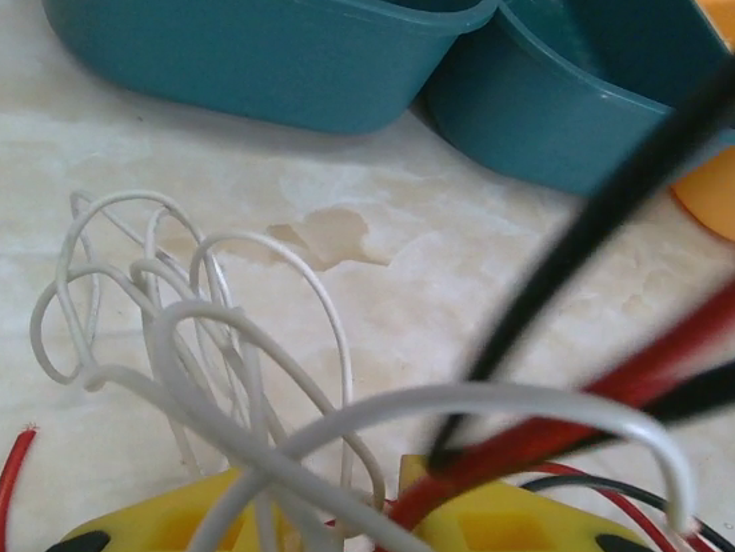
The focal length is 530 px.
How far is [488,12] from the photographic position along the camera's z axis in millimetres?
178

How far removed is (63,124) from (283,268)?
0.286ft

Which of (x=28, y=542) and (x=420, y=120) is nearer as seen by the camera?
(x=28, y=542)

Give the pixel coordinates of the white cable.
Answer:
[516,396]

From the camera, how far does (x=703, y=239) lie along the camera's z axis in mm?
306

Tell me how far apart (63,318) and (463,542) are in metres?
0.123

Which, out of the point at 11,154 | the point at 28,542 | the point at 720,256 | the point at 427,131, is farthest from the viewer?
the point at 720,256

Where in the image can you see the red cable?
(658, 354)

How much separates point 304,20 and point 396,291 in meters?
0.094

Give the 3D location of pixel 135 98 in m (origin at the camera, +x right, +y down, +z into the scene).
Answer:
(-0.084, -0.065, 0.188)

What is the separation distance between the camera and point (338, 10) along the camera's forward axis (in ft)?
0.495

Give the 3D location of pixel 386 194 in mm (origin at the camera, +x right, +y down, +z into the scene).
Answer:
(7, -33, 216)

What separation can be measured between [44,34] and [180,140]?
0.209 ft

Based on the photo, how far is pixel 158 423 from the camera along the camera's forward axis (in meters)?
0.135

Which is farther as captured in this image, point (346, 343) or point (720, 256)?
point (720, 256)

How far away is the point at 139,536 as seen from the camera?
0.062 metres

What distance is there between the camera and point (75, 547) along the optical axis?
5.9 centimetres

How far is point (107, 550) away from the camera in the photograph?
58 mm

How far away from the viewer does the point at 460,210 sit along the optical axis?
231 millimetres

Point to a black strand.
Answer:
(596, 204)
